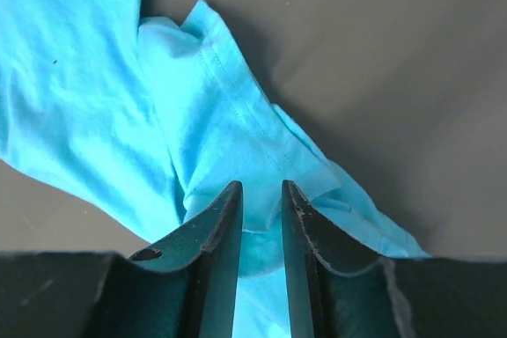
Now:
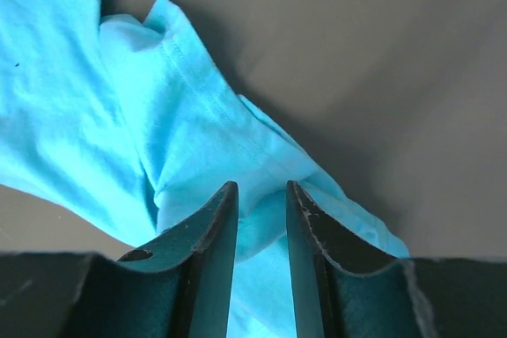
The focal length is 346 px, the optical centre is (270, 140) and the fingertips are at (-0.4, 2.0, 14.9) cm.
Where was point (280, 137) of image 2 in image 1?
[309, 150]
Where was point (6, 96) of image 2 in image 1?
[42, 92]
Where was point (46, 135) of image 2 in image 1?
[79, 131]
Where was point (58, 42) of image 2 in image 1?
[96, 41]
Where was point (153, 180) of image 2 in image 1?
[184, 183]
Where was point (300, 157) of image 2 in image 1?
[327, 170]
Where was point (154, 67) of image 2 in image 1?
[192, 74]
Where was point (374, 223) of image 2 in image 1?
[405, 239]
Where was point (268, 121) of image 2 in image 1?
[299, 133]
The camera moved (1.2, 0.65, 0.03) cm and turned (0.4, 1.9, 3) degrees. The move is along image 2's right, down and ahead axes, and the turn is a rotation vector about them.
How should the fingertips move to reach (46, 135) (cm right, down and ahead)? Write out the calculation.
In image 1: (79, 131)
Lens distortion: small
Without the rotation = (79, 131) rotated by (-0.4, -1.9, -3) degrees = (64, 144)
Shift in x = 64 - 46 = 18 px
Pixels from centre = 64 - 270 = -206 px
Depth = (focal length * move right - pixels from centre * move ahead) / shift = (346 * 1.2 - (-206) * 0.03) / 18 = (415.2 - (-6.18)) / 18 = 421.38 / 18 = 23.4 cm
Right of the camera ≈ -15.3 cm
Down from the camera ≈ -0.4 cm
From the fingertips = (right, down, depth) - fingertips = (-15.3, -0.4, 23.4) - (-0.4, 2.0, 14.9) = (-14.9, -2.4, 8.5) cm
Between the fingers? no
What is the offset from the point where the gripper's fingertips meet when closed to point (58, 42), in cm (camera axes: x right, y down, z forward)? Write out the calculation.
In image 1: (96, 41)
Lens distortion: small
Without the rotation = (96, 41) rotated by (-0.4, -1.9, -3) degrees = (77, 52)
Shift in x = 77 - 58 = 19 px
Pixels from centre = 77 - 270 = -193 px
Depth = (focal length * move right - pixels from centre * move ahead) / shift = (346 * 1.2 - (-193) * 0.03) / 19 = (415.2 - (-5.79)) / 19 = 420.99 / 19 = 22.2 cm
Right of the camera ≈ -13.8 cm
Down from the camera ≈ -6.3 cm
From the fingertips = (right, down, depth) - fingertips = (-13.8, -6.3, 22.2) - (-0.4, 2.0, 14.9) = (-13.4, -8.3, 7.3) cm
Between the fingers? no
